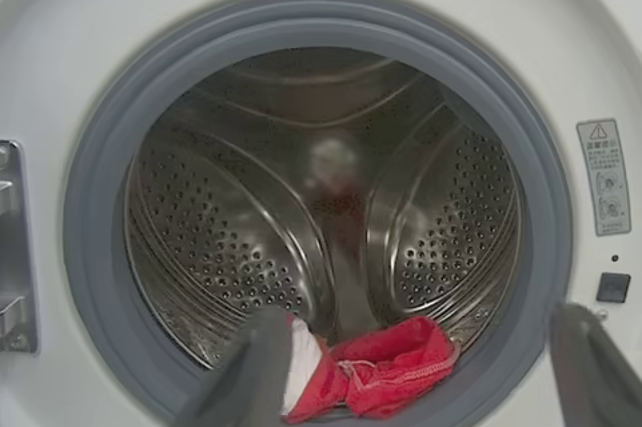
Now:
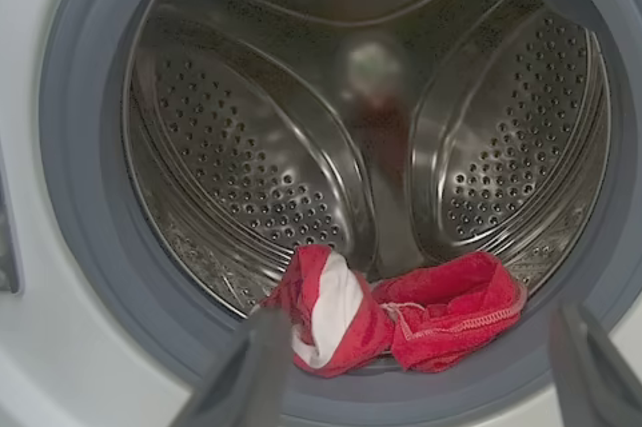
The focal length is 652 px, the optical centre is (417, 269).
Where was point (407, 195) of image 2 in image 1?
[363, 268]
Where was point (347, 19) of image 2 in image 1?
[310, 120]
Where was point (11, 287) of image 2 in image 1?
[30, 348]
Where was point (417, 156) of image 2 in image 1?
[371, 234]
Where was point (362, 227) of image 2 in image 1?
[323, 297]
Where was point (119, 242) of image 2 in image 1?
[122, 311]
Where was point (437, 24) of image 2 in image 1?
[387, 123]
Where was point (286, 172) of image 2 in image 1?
[255, 249]
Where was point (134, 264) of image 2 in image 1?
[133, 329]
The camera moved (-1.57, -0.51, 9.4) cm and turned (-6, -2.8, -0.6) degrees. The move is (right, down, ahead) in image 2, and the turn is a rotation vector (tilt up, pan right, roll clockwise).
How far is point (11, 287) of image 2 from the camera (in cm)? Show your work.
Same point in image 1: (30, 348)
Lens distortion: small
With the camera's turn undone = (30, 348) rotated by (6, 2.8, 0.6) degrees = (74, 274)
Shift in x = 74 - 11 = 63 px
Pixels from centre = 74 - 417 = -343 px
Depth = (focal length * move right - pixels from centre * move ahead) / shift = (652 * (-1.57) - (-343) * 9.4) / 63 = (-1023.64 - (-3224.2)) / 63 = 2200.56 / 63 = 34.9 cm
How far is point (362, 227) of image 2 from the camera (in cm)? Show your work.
Same point in image 1: (323, 297)
Lens distortion: small
With the camera's turn undone = (323, 297) rotated by (6, 2.8, 0.6) degrees = (355, 228)
Shift in x = 355 - 362 = -7 px, too small to triangulate
Depth: about 73.7 cm
